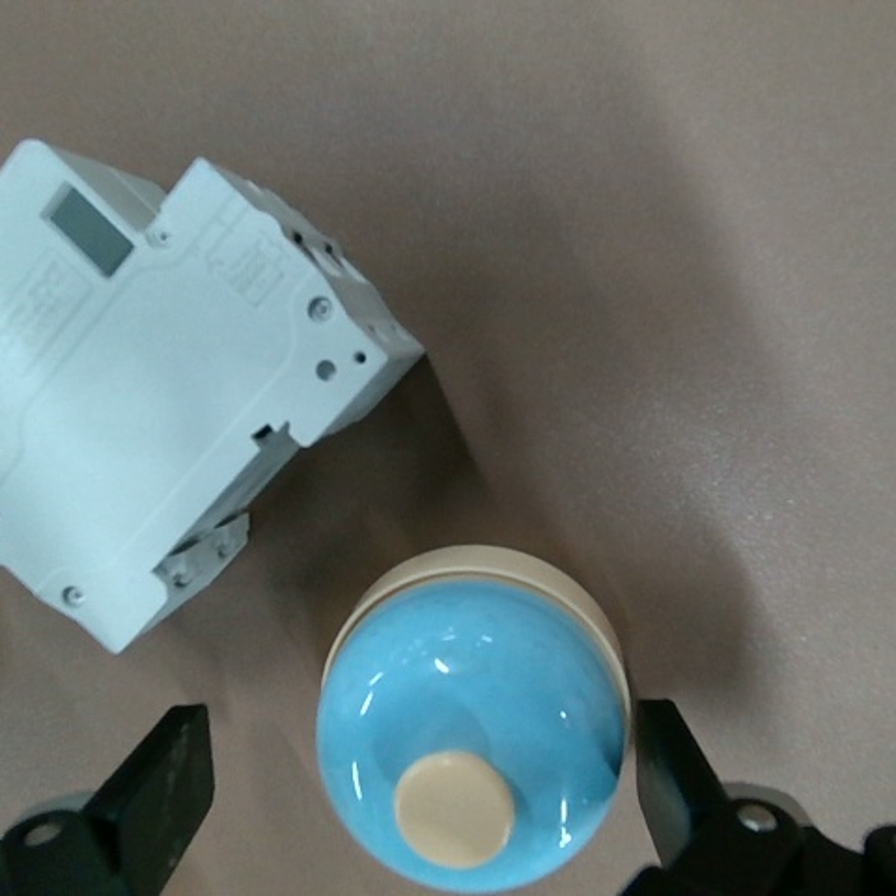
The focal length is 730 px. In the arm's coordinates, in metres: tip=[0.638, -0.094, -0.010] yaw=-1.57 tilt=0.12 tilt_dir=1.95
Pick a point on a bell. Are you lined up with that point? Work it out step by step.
Bell: pixel (475, 740)
Going straight down, the gripper lands at: (423, 713)
Error right in the image ≈ 0.016 m
Error up in the image ≈ 0.020 m (measured in the arm's xy plane; from this camera angle, the point appears below the landing spot)
Image right, in the arm's axes = (cos(yaw), sin(yaw)) = (cos(-1.57), sin(-1.57)) = (0.001, -1.000)
Image up, in the arm's axes = (-sin(yaw), cos(yaw)) = (1.000, 0.001)
Move = error right × image right + error up × image up = 0.016 × (0.001, -1.000) + 0.020 × (1.000, 0.001) = (0.020, -0.016) m
Target = tip + move = (0.638, -0.094) + (0.020, -0.016) = (0.658, -0.110) m
Length of the move = √(0.020² + (-0.016)²) = 0.026 m
Lined up (within 0.02 m)? 0.026 ≥ 0.02, so no
